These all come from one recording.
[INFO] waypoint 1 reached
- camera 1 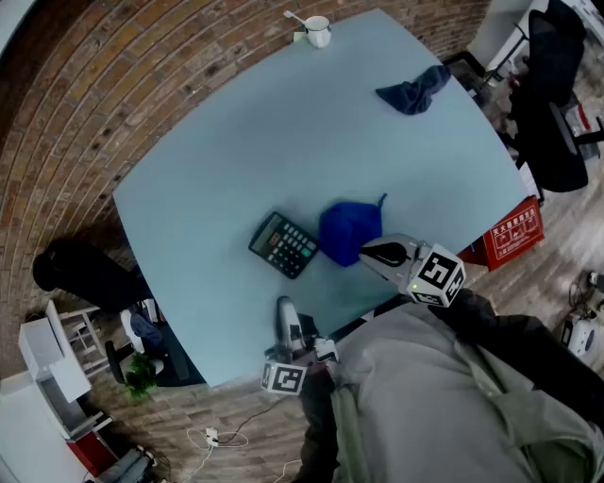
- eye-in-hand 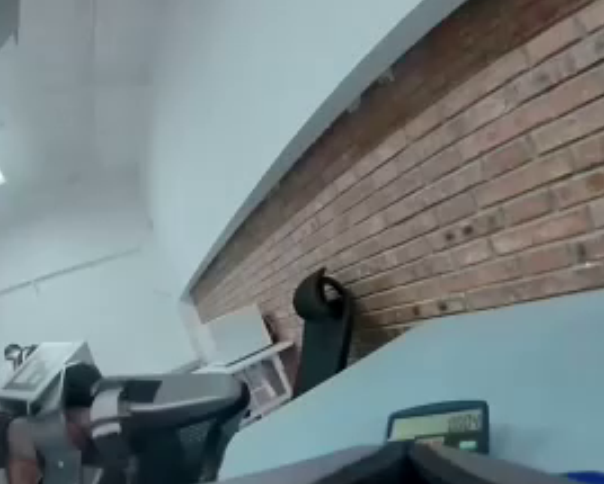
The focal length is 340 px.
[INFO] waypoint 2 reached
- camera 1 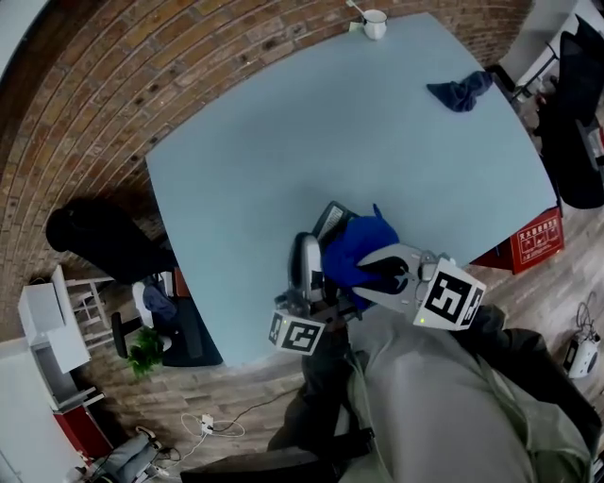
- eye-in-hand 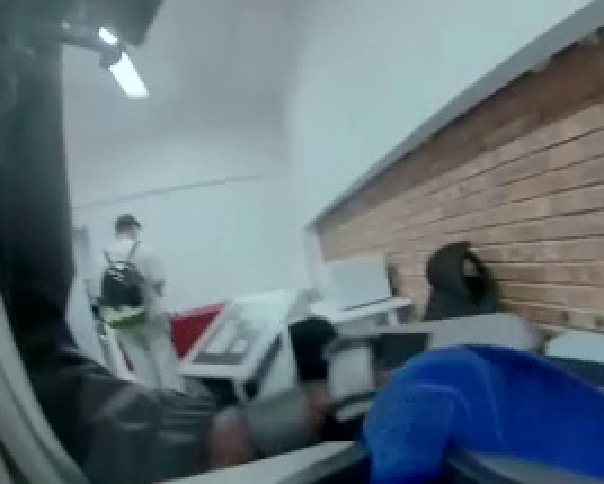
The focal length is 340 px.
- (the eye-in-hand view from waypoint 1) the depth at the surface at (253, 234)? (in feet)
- About 6.2 feet.
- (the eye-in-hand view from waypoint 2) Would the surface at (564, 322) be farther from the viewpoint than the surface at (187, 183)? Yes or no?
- No.
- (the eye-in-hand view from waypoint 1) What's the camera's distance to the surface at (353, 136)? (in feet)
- I'd say 3.4 feet.
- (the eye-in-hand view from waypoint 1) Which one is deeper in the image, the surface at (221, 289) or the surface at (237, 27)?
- Farther: the surface at (221, 289)
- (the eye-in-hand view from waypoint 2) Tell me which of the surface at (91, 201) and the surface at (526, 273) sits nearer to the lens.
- Looks like the surface at (526, 273).
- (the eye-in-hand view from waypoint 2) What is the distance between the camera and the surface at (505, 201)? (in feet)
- 2.9 feet, roughly.
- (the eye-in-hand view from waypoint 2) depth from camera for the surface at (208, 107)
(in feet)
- Around 12.2 feet.
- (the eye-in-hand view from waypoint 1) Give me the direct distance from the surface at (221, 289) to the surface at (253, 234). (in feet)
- Straight line: 3.2 feet.
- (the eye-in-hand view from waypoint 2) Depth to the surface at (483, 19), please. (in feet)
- I'd estimate 2.2 feet.
